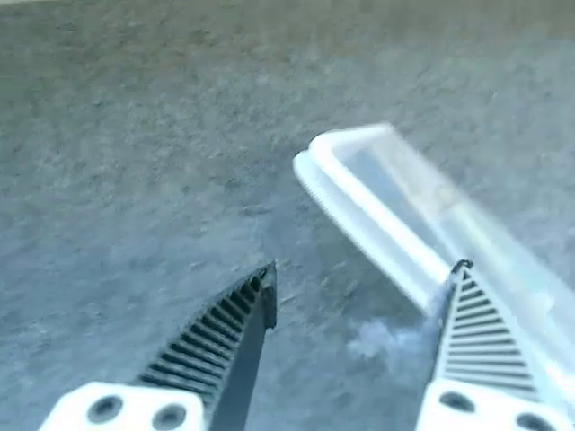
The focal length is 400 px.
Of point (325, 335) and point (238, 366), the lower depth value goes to point (238, 366).
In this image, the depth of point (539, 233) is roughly 293 millimetres.
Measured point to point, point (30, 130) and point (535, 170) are 396 millimetres apart.
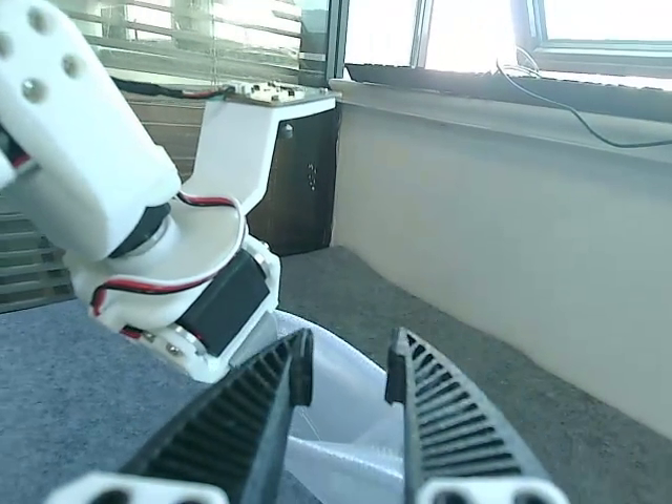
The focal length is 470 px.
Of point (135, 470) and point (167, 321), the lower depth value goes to point (135, 470).
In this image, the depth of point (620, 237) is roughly 438 millimetres.
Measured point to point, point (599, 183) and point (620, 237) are 54 millimetres apart.
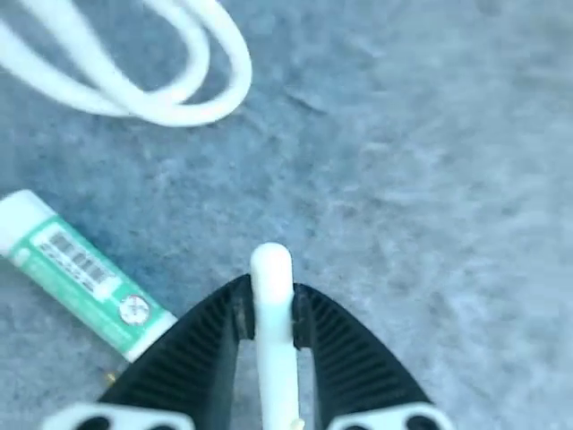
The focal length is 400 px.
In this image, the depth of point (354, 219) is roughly 141 millimetres.
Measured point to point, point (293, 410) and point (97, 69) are 128 millimetres apart.
